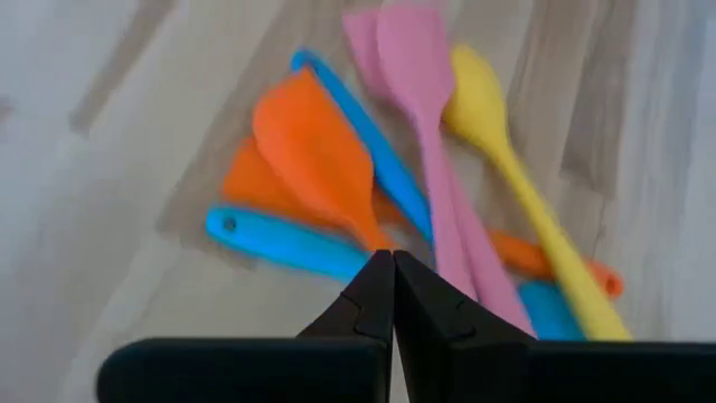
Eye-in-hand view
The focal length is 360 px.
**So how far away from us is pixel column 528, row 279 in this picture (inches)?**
Around 7.3 in

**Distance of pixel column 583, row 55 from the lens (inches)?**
Around 9.2 in

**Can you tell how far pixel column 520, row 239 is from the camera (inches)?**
Around 7.4 in

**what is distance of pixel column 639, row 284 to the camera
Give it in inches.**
Around 8.0 in

